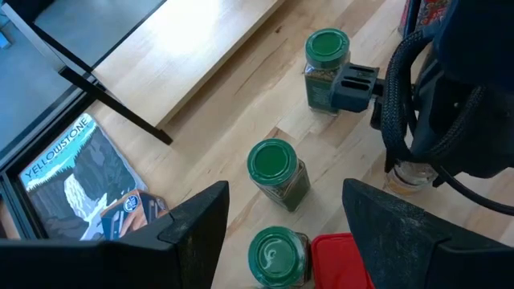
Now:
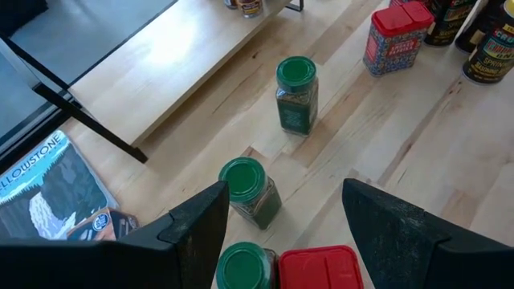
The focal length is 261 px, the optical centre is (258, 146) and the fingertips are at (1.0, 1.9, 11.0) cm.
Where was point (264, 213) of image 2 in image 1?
[293, 195]
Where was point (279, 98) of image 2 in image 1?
[307, 75]
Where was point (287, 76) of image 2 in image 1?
[317, 51]
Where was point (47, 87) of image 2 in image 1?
[72, 70]
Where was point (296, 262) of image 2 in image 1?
[330, 247]
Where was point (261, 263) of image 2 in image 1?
[294, 248]
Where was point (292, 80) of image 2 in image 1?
[322, 54]
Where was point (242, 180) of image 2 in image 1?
[273, 162]
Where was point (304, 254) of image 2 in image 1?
[338, 238]
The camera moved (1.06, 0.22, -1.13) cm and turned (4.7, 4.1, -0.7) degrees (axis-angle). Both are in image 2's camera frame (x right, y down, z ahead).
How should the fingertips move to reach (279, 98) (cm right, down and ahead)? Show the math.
Match in image 1: (307, 75)
Lens distortion: small
With the camera's turn undone = (307, 75) rotated by (-4.7, -4.1, 0.7) degrees = (288, 99)
Parallax in x = 288 - 279 = 9 px, too small to triangulate
Depth ~ 30.6 cm
Right of the camera = (x - centre x) * depth / focal length = (279 - 258) * 30.6 / 261 = 2.5 cm
Down from the camera = (y - centre y) * depth / focal length = (98 - 146) * 30.6 / 261 = -5.6 cm
Offset = (right, down, depth) - fingertips = (2.5, -5.6, 30.6) - (1.0, 1.9, 11.0) = (1.5, -7.5, 19.6) cm
Would closing now pinch that exact spot? no
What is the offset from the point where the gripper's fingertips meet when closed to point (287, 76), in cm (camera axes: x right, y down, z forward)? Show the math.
Match in image 1: (317, 51)
Lens distortion: small, but the shift is too small to rely on once the turn is undone
Depth ~ 28.5 cm
Right of the camera = (x - centre x) * depth / focal length = (287 - 258) * 28.5 / 261 = 3.2 cm
Down from the camera = (y - centre y) * depth / focal length = (76 - 146) * 28.5 / 261 = -7.6 cm
Offset = (right, down, depth) - fingertips = (3.2, -7.6, 28.5) - (1.0, 1.9, 11.0) = (2.2, -9.5, 17.5) cm
Would closing now pinch that exact spot? no
